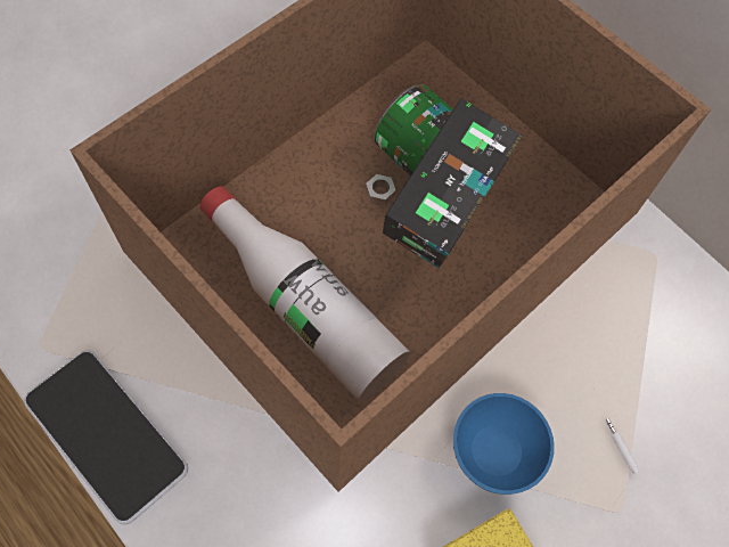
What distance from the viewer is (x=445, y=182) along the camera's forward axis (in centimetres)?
63.5

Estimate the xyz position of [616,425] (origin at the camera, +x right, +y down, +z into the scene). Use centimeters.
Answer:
(22.1, 13.3, 70.0)

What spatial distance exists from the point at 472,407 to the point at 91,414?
1.052 feet

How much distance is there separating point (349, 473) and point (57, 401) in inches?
10.15

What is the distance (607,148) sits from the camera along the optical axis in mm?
752

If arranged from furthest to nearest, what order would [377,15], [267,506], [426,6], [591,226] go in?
[426,6] > [377,15] > [267,506] > [591,226]

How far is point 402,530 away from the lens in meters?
0.658

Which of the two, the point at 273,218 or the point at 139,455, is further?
the point at 273,218

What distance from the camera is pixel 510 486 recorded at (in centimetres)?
65.9

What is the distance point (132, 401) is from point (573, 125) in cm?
47.9

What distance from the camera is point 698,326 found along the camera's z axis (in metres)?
0.744

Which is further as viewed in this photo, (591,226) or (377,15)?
(377,15)

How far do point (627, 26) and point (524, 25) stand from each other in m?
0.221

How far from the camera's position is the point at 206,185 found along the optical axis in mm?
758

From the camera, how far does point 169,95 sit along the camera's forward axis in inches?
24.51

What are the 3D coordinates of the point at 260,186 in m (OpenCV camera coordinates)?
(-0.102, -0.085, 0.784)

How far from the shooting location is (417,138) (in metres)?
0.736
